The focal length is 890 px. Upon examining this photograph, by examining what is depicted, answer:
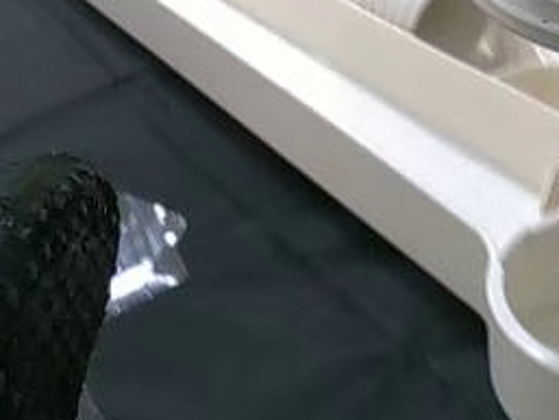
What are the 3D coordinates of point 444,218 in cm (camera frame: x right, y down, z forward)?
(4.7, 0.2, 25.0)

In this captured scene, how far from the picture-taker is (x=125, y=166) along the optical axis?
0.348 m

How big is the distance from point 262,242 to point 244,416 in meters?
0.065

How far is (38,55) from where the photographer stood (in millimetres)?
427

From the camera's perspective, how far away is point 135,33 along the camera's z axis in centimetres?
40.2

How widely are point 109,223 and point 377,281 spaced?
0.620 ft

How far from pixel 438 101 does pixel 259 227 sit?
7.5 cm

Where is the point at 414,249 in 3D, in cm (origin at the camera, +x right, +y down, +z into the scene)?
(4.1, 1.1, 27.1)

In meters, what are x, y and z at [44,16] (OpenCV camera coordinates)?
(-0.123, -0.102, 0.458)

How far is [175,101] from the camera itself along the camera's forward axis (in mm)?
373

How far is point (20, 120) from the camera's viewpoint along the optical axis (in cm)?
39.0

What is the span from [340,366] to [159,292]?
0.068 meters

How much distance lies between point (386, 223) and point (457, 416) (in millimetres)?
62

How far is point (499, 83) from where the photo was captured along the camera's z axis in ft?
0.885

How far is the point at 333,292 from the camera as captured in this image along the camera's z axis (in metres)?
0.284

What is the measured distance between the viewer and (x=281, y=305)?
0.932 ft

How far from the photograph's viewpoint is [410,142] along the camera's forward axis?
30.7 centimetres

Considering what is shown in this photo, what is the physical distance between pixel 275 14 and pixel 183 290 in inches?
5.44
